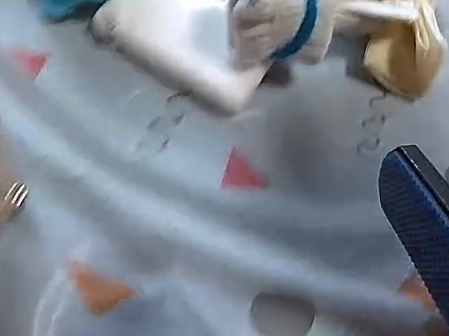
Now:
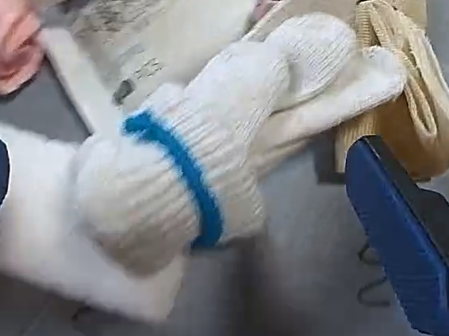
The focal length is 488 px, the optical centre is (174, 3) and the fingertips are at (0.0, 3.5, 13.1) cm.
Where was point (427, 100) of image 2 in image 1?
[426, 30]
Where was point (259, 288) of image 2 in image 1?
[295, 120]
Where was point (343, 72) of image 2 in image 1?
out of view
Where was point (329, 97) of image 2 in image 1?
[377, 3]
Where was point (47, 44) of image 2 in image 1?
out of view
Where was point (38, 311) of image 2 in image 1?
[141, 87]
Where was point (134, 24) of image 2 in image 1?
out of view
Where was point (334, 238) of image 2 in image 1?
[347, 110]
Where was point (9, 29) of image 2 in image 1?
out of view
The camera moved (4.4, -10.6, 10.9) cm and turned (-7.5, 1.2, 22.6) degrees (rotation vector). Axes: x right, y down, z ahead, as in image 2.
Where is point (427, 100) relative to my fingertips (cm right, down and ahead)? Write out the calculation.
Same point in image 1: (426, 30)
Lens distortion: too large to triangulate
Depth by eye ≈ 15.0 cm
Right of the camera ≈ 8.7 cm
Down from the camera ≈ 3.3 cm
From the fingertips = (right, down, depth) - fingertips = (8.7, 3.3, 15.0) - (0.0, 3.5, 13.1) = (8.7, -0.2, 1.9) cm
Is that point where the fingertips would close? no
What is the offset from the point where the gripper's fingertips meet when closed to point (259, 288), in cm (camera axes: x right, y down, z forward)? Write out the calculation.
Same point in image 1: (295, 120)
Lens distortion: too large to triangulate
Depth by eye ≈ 15.9 cm
Right of the camera ≈ 3.2 cm
Down from the camera ≈ 10.7 cm
From the fingertips = (right, down, depth) - fingertips = (3.2, 10.7, 15.9) - (0.0, 3.5, 13.1) = (3.2, 7.2, 2.8) cm
Is that point where the fingertips would close? no
